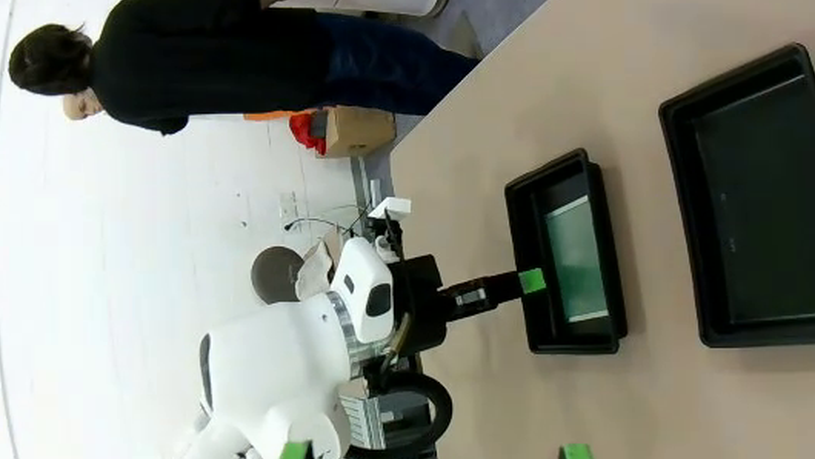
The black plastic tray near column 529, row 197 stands 2.7 cm high.
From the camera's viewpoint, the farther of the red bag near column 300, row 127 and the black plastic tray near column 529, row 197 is the red bag.
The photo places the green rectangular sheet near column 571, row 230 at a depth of 55.1 cm.
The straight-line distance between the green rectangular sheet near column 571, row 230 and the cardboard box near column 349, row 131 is 272.0 cm.
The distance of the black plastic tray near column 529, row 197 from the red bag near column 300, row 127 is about 304.4 cm.
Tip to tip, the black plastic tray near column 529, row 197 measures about 19.0 cm.
